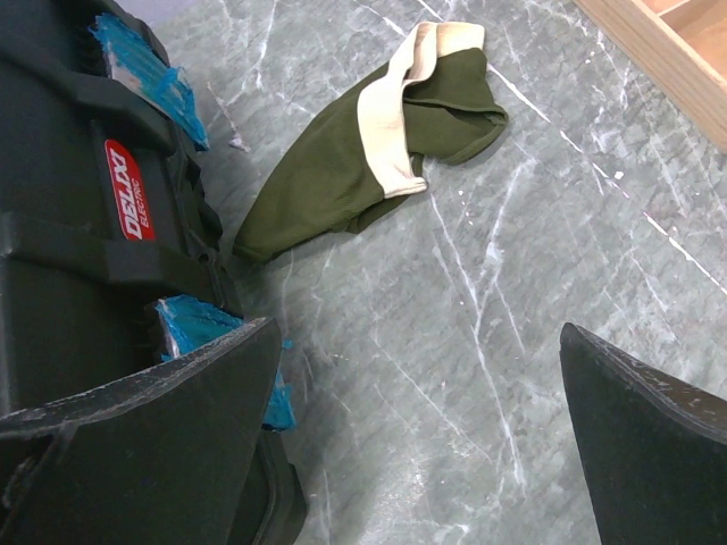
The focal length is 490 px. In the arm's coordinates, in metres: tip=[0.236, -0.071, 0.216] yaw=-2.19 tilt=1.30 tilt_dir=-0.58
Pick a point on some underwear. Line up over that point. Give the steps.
Underwear: pixel (368, 159)
Going straight down, the gripper lands at: (467, 419)
Offset right in the image ≈ -0.074 m
Offset up in the image ≈ 0.197 m
Image right, in the arm's axes = (cos(yaw), sin(yaw)) = (cos(-2.19), sin(-2.19)) = (-0.580, -0.814)
Image up, in the arm's axes = (-sin(yaw), cos(yaw)) = (0.814, -0.580)
Move = offset right · image right + offset up · image up = -0.074 · (-0.580, -0.814) + 0.197 · (0.814, -0.580) = (0.203, -0.054) m
Target = tip + move = (0.236, -0.071) + (0.203, -0.054) = (0.439, -0.125) m
Length of the move = √(0.203² + (-0.054)²) = 0.210 m
Lined up before moving (within 0.02 m)? 0.210 ≥ 0.02, so no
